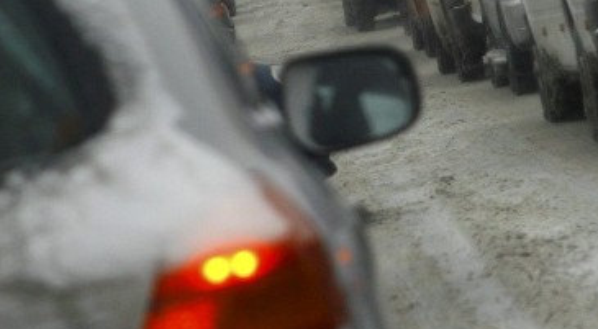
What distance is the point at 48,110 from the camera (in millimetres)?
2712

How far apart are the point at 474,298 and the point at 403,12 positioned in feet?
60.6

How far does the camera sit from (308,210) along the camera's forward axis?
274cm

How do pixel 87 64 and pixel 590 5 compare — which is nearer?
pixel 87 64

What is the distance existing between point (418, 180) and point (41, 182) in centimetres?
1001

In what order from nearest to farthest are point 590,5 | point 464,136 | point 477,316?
point 477,316 → point 590,5 → point 464,136

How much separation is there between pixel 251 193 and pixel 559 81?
1200 centimetres

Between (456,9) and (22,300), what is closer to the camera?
(22,300)

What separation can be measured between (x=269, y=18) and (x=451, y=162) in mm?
24853

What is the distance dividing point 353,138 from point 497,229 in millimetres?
6430

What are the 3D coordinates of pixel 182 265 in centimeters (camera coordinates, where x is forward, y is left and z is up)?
(254, 12, -10)

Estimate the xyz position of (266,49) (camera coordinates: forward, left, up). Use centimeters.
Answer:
(2875, 38, 134)

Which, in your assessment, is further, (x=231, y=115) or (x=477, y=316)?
(x=477, y=316)

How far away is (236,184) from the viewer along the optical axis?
2624mm

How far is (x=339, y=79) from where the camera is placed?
3688 millimetres

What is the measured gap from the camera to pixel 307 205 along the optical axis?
109 inches

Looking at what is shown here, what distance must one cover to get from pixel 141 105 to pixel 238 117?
0.52 feet

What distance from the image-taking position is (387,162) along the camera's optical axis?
13803mm

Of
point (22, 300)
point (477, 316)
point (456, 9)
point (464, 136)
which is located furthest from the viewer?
point (456, 9)

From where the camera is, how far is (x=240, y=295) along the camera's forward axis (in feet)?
8.40

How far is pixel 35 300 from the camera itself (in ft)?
8.28

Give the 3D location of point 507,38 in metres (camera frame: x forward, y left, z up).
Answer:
(16.79, -1.42, 0.86)

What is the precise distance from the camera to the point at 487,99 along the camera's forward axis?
17735mm
